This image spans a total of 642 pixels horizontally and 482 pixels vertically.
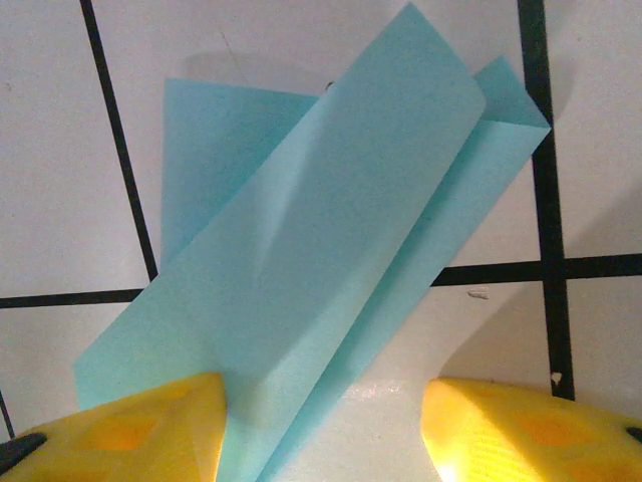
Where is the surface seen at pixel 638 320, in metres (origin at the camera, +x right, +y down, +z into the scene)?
(0.057, 0.013, 0.070)

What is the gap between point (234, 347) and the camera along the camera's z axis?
0.321 ft

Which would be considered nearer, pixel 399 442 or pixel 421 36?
pixel 421 36

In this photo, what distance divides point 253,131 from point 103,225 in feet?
0.19

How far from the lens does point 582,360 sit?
7.5cm

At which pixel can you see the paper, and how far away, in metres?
[301,251], 0.086 metres

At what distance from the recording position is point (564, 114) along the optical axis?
0.07 m

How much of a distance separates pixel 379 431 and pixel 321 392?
0.055ft

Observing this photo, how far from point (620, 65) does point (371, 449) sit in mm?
93

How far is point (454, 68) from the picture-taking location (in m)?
0.07

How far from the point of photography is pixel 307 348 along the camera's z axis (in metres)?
0.09

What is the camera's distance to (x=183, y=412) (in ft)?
0.23

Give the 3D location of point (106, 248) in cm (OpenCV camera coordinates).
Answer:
(-6.2, 0.1, 11.5)

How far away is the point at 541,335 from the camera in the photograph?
7.6cm

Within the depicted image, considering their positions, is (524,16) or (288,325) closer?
(524,16)

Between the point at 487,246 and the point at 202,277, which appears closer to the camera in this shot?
the point at 487,246

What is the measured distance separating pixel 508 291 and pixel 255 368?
0.195ft

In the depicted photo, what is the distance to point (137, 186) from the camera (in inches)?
4.14
